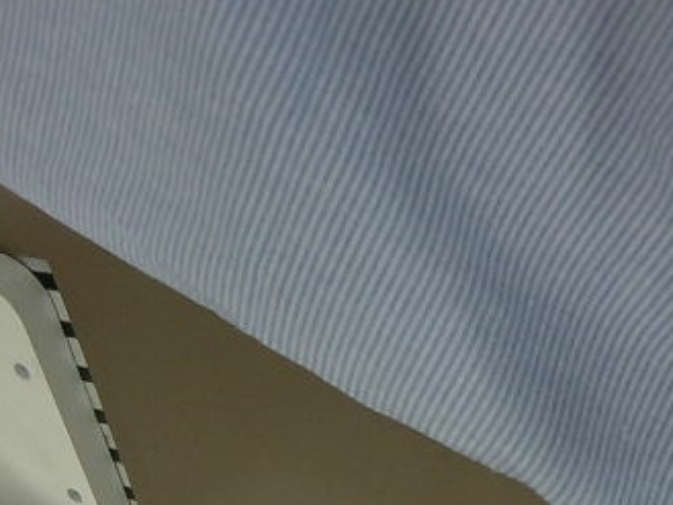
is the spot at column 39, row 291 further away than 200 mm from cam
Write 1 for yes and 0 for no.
1

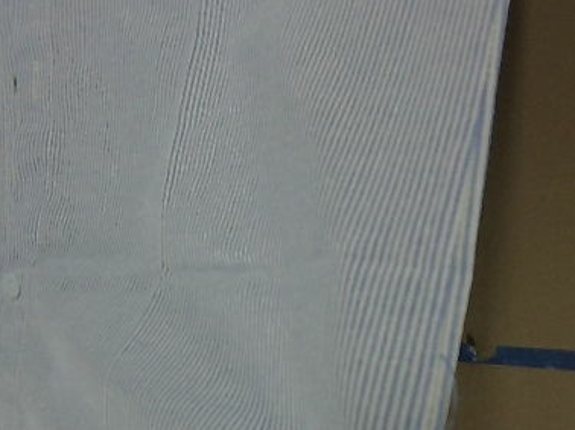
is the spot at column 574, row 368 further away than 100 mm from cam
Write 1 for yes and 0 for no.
1

